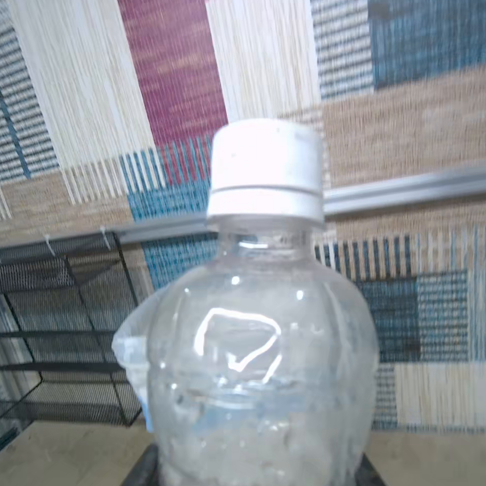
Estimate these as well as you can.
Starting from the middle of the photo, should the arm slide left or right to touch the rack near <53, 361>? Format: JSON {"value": "left"}
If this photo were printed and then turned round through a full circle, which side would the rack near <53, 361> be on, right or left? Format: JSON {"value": "left"}
